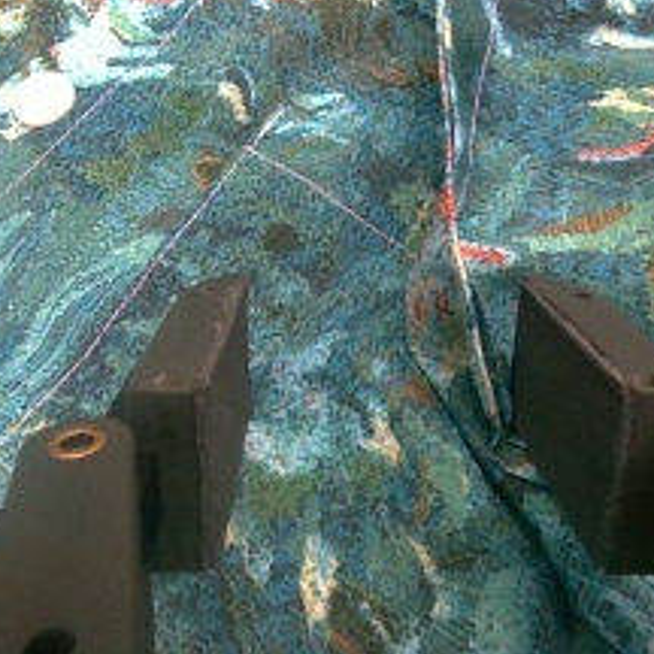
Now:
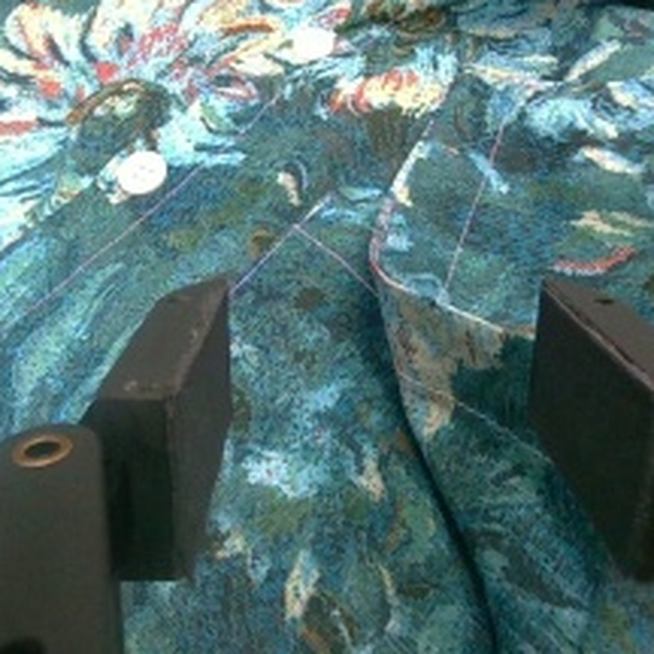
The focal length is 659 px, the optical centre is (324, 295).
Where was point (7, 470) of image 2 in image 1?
on the gripper
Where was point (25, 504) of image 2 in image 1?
on the gripper
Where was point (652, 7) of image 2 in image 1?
out of view
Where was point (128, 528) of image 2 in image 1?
on the gripper
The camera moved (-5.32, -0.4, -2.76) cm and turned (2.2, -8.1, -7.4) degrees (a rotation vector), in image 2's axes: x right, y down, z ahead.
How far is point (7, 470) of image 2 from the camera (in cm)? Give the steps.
Same point in image 1: it moves with the camera, so can't triangulate
Depth ≈ 6.3 cm
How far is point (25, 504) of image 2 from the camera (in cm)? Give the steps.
Same point in image 1: it moves with the camera, so can't triangulate
Depth ≈ 5.9 cm
